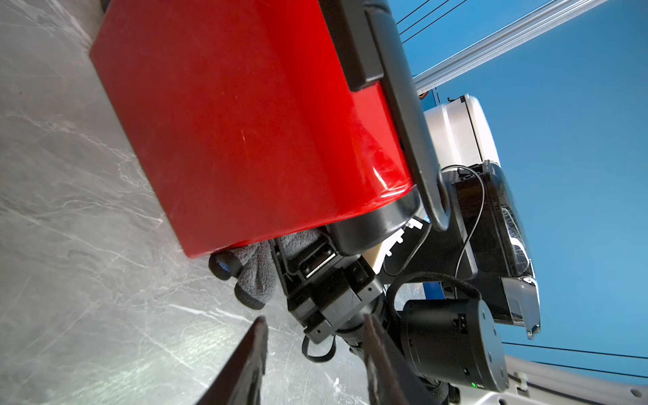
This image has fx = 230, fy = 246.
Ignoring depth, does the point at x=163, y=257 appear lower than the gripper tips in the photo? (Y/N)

N

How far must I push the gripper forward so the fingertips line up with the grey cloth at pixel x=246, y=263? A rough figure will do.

7 centimeters

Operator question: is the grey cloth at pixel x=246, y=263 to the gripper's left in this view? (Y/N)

Y

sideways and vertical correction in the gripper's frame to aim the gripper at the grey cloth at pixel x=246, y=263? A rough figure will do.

5 centimeters left, 3 centimeters down

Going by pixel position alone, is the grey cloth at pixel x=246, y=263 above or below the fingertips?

above

